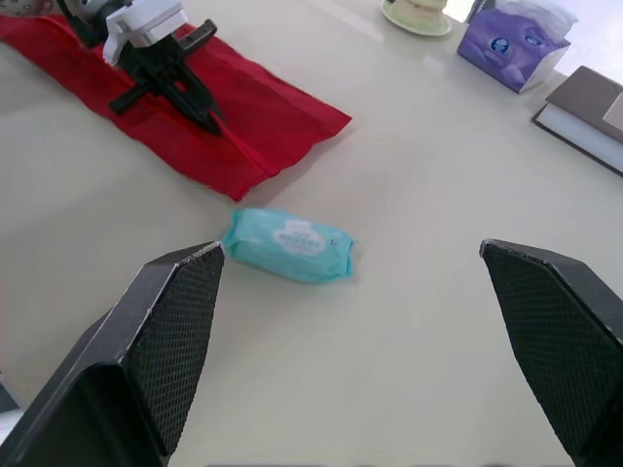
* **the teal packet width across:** 1.8 inches
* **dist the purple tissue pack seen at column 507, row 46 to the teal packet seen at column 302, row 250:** 18.0 inches
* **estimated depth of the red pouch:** 15.2 inches
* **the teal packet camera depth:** 11.2 inches
